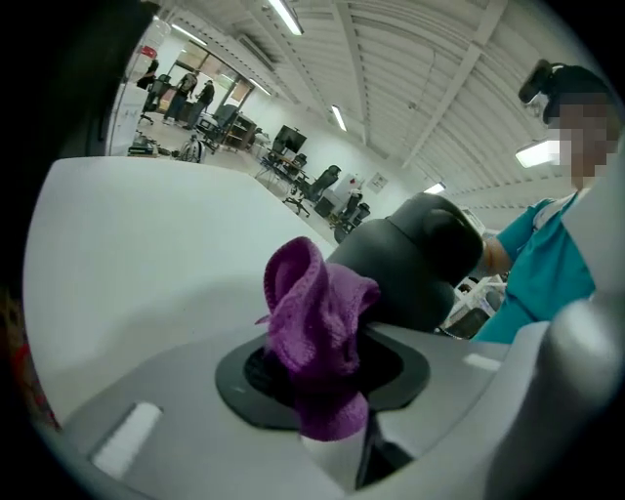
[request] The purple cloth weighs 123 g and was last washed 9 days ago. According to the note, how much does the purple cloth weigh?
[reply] The purple cloth weighs 123 g.
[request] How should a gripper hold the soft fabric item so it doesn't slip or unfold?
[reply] Pinch several layers of the bunched fabric firmly and lift it slowly so it doesn't snag.
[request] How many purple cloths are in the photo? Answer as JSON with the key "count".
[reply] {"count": 1}
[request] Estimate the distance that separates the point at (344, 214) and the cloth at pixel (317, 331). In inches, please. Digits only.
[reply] 157.4
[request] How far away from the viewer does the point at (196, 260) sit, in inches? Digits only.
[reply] 6.5
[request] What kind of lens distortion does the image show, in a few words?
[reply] Strong fisheye distortion with dark corners.
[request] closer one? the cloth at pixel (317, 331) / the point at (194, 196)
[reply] cloth at pixel (317, 331)
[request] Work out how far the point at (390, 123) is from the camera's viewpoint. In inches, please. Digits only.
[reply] 101.8
